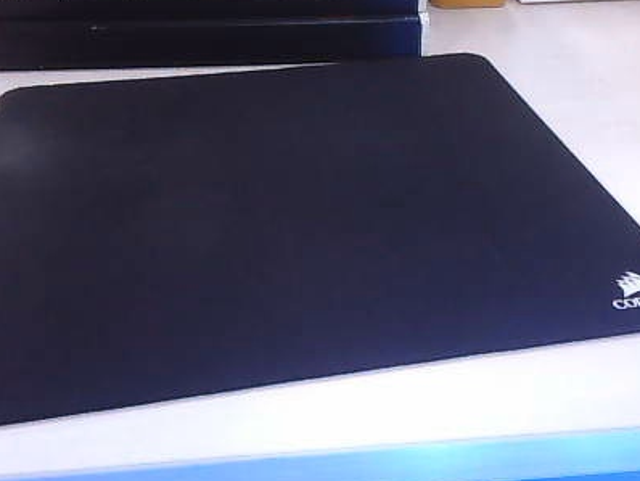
Along the camera's viewing axis, the point at (x=114, y=240) is 0.337 m out.
From the lens, the point at (x=324, y=155) is about 0.397 m away.
Looking through the camera, the point at (x=74, y=23) is about 0.478 m away.
The point at (x=621, y=164) is at a depth of 0.397 m.
Straight-line distance, the point at (x=621, y=164) to the point at (x=324, y=155): 0.161 m.
The depth of the point at (x=426, y=49) is 0.505 m.
The distance from the camera to the point at (x=222, y=312) exceeds that to the point at (x=206, y=456) by 0.051 m.
From the point at (x=222, y=312) to the point at (x=206, y=456) it is 0.067 m.
